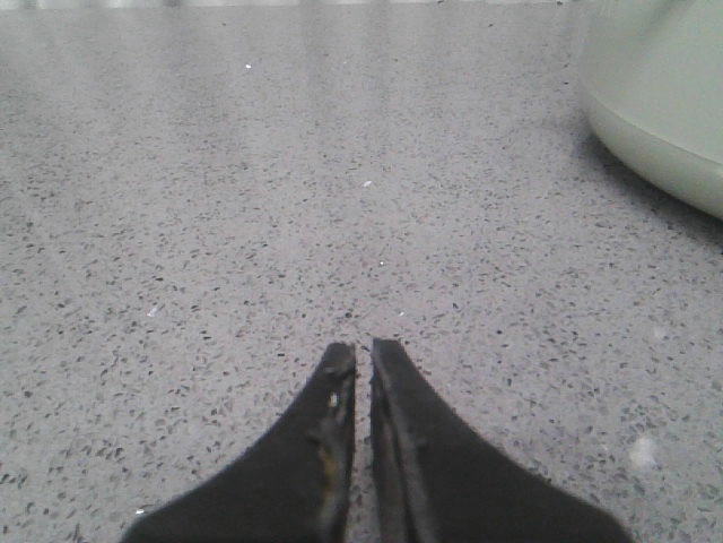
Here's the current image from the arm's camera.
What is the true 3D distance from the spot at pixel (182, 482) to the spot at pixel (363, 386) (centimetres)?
Around 5.3 centimetres
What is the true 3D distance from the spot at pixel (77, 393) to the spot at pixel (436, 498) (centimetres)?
Around 13.3 centimetres
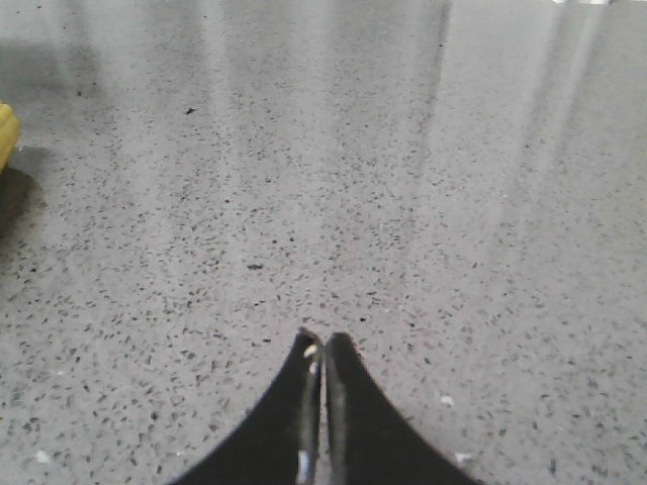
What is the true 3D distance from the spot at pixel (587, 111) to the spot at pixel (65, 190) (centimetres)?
Around 32.2 centimetres
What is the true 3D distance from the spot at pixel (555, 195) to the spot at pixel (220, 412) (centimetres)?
Around 19.5 centimetres
